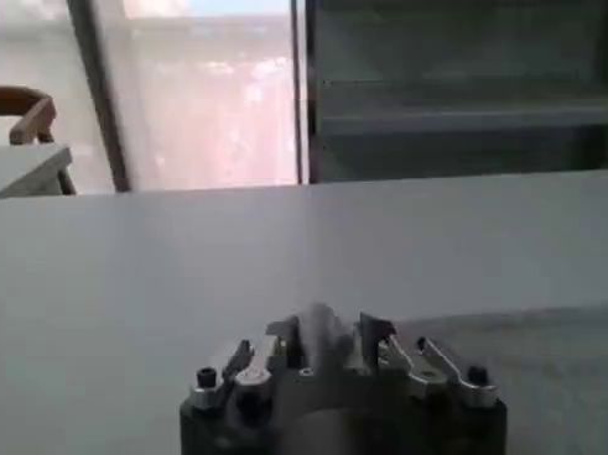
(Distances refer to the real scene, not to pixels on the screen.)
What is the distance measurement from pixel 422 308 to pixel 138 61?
146.2 centimetres

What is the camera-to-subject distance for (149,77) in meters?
1.423

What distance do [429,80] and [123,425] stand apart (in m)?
1.200

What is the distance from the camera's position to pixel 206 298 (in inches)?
9.70

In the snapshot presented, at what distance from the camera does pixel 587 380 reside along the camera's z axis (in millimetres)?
188

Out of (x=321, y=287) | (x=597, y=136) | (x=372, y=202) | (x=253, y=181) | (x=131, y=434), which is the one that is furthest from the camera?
(x=253, y=181)

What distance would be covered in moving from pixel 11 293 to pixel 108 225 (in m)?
0.089

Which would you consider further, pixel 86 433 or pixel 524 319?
pixel 524 319

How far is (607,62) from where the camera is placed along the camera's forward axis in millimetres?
1208

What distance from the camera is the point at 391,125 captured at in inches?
35.01

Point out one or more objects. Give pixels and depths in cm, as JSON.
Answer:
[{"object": "shirt", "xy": [601, 357], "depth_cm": 19.9}]

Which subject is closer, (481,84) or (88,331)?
(88,331)

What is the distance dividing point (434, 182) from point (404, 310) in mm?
192

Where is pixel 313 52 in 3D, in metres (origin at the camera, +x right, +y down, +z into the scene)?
(0.018, -0.323, 0.755)

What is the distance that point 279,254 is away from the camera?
287 millimetres

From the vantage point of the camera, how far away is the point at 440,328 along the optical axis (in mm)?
219

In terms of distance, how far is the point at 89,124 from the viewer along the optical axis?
150.3 cm

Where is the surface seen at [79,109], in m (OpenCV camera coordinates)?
(-0.812, -0.428, 1.477)
